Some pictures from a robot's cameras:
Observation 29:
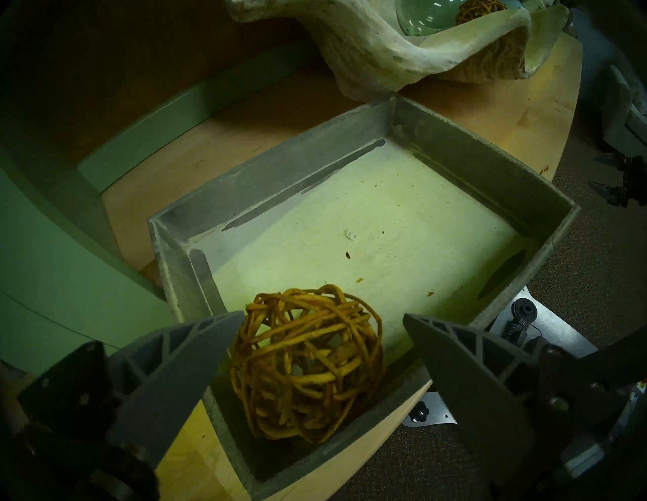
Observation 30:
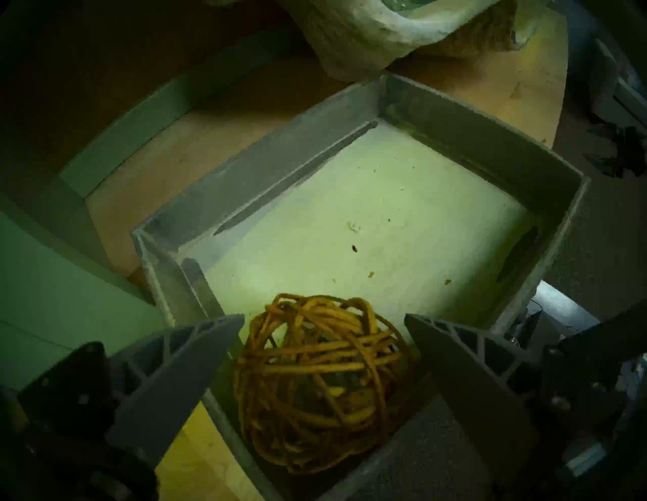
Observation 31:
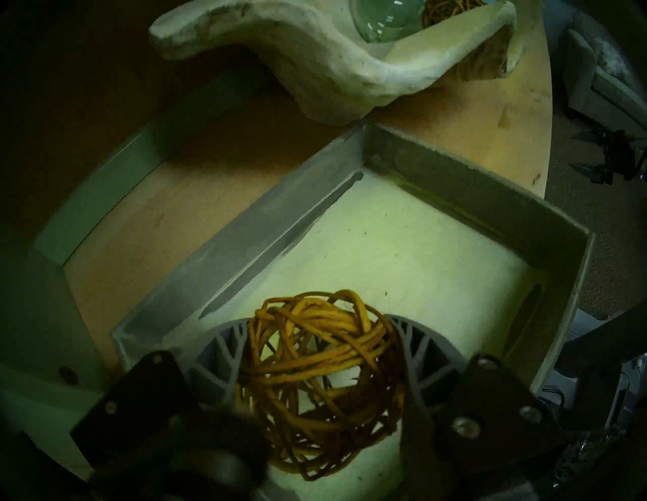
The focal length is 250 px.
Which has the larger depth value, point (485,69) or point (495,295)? point (485,69)
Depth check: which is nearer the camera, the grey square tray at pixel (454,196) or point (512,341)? point (512,341)
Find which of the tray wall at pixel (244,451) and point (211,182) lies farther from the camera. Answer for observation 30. point (211,182)
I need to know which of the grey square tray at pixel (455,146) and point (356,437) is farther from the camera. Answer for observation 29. grey square tray at pixel (455,146)
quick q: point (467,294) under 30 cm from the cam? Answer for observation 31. yep
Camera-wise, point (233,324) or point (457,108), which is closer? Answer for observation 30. point (233,324)
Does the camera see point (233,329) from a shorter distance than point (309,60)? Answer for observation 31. yep
